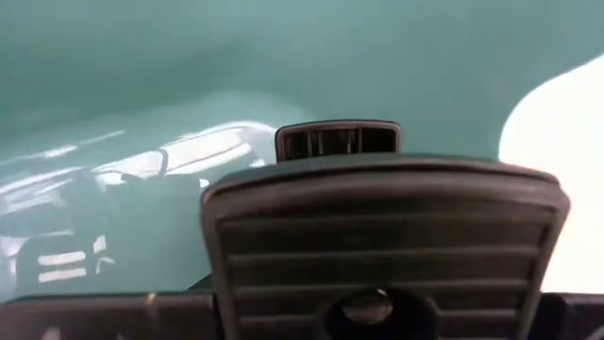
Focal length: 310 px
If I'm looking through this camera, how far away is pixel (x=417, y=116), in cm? 17.4
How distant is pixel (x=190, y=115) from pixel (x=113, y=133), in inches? 1.3
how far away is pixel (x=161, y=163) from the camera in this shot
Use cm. 13.1
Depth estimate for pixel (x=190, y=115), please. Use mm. 139
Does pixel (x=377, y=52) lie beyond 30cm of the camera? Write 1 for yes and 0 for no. 0
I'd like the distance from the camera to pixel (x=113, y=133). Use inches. 5.0
